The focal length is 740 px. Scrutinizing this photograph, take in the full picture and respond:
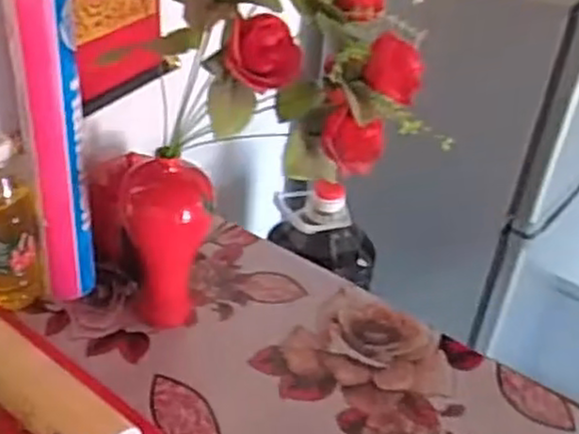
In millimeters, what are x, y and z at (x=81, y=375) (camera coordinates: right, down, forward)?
(-202, 154, 701)

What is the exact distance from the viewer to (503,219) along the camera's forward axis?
3.575 ft

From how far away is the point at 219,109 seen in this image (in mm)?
580

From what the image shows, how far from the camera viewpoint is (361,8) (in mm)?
672

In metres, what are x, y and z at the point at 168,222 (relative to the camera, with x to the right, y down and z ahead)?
(-0.119, 0.006, 0.719)

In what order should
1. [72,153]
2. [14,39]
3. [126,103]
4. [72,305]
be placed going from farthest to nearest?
[126,103] > [72,305] > [72,153] > [14,39]

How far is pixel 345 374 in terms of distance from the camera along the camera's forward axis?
775 mm

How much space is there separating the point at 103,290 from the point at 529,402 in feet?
1.494

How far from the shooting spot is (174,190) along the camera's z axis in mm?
707

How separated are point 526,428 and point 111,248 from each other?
18.98 inches

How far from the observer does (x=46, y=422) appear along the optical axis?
64.3 cm

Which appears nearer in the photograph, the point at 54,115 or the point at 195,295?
the point at 54,115

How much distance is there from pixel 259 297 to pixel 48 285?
239 millimetres

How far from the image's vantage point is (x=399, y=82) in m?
0.588

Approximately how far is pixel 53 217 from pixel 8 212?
4.7 cm

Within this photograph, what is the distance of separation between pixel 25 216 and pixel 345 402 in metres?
0.372

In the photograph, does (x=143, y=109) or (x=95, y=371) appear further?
(x=143, y=109)

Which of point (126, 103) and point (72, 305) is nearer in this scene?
point (72, 305)

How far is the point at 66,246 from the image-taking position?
780mm

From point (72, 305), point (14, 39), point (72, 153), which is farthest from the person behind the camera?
point (72, 305)

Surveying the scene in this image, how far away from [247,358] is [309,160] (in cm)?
27.0

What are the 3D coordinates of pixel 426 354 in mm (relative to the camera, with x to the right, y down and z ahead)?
(135, 140, 799)

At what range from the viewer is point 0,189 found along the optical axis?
0.707m
